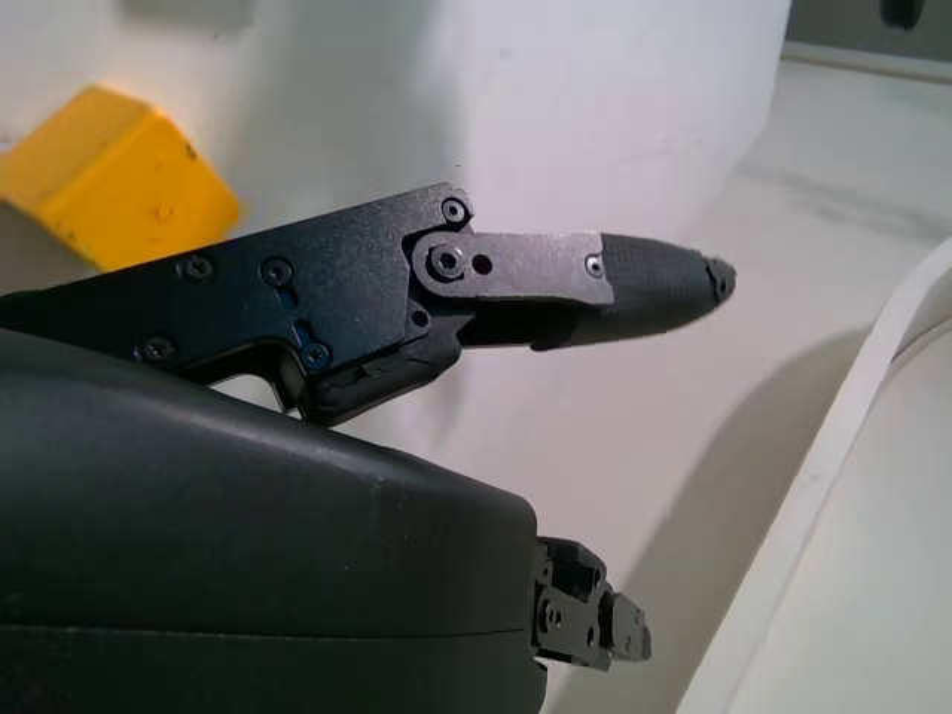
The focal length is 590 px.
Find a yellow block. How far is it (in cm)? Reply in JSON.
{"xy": [112, 177], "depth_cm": 17.5}
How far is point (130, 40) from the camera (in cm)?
20.3
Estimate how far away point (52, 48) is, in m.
0.19
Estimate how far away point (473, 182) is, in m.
0.39
